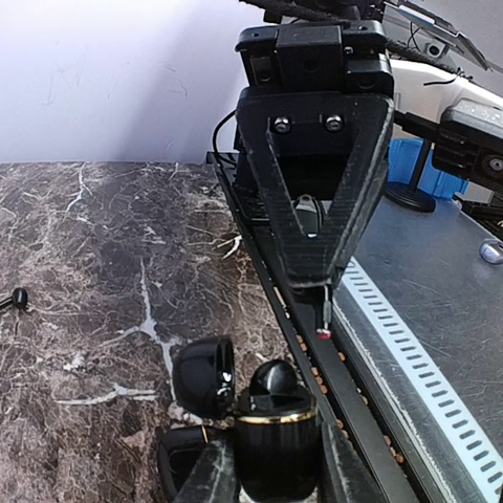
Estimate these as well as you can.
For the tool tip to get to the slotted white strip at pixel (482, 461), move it 0.16 metres right, 0.14 metres down and 0.06 metres forward.
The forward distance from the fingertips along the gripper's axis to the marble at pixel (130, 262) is 0.25 metres.
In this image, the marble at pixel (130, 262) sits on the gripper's left.
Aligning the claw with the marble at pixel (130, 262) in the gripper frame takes 0.15 metres left and 0.06 metres down.
